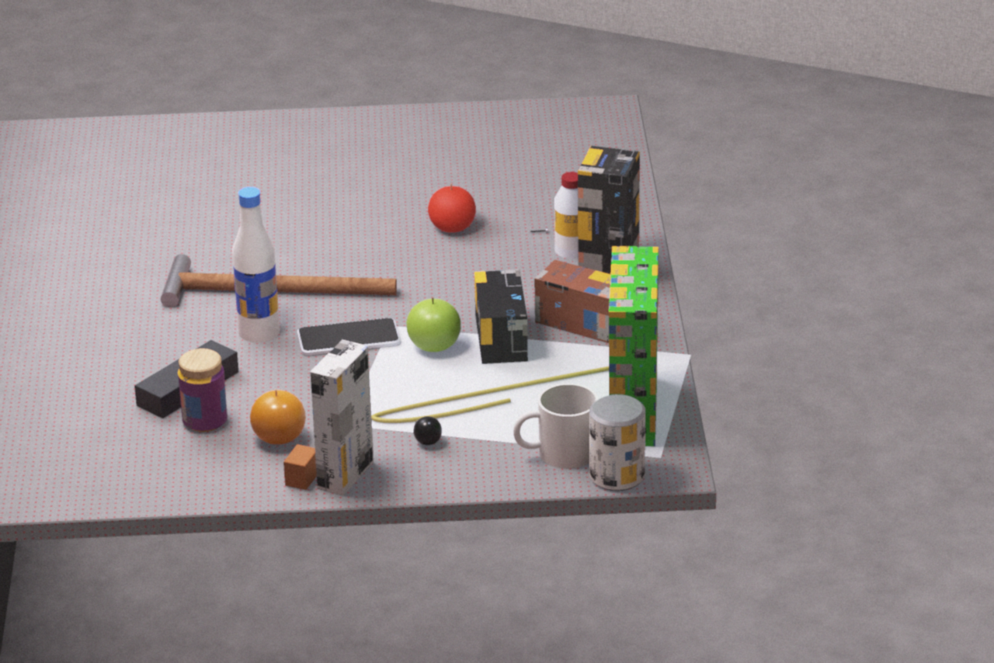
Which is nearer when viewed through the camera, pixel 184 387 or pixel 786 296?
pixel 184 387

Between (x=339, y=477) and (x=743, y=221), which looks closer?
(x=339, y=477)

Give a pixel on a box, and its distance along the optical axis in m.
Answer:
(501, 317), 4.249 m

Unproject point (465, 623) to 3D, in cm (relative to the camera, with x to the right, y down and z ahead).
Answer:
(-5.0, 46.5, 480.4)

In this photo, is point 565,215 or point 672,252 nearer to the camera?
point 565,215

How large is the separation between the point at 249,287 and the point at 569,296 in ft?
1.498

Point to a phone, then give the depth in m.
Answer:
[349,331], 4.353 m

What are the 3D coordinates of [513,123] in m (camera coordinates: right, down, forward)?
(0.027, -0.338, 4.902)

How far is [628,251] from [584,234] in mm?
299

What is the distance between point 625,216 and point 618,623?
29.72 inches

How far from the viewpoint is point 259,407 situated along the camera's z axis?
4094 millimetres

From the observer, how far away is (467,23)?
6.626 meters

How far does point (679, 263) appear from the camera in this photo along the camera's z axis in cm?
573.8

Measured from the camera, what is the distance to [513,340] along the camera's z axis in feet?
14.011

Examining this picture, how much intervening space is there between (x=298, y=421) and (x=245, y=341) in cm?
29.3

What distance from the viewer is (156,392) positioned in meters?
4.179

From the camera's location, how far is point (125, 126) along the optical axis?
4.917 m

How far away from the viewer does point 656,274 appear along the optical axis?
407.1 cm

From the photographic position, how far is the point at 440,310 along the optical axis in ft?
14.047
